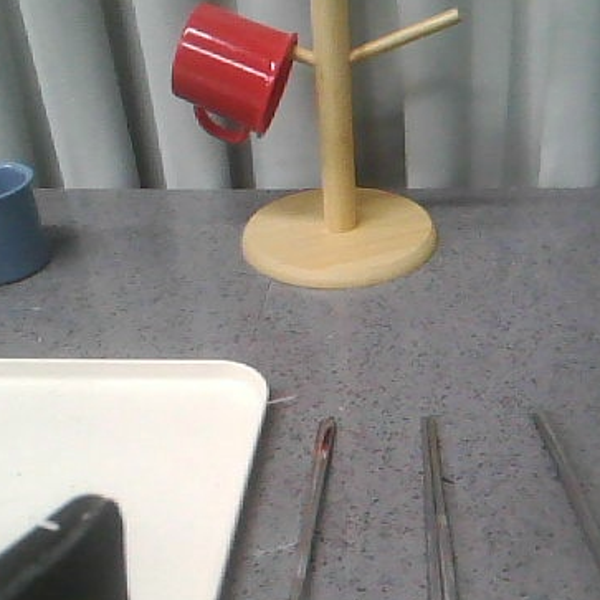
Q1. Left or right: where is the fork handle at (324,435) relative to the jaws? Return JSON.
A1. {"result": "left"}

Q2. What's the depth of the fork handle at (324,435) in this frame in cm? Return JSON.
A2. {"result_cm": 44}

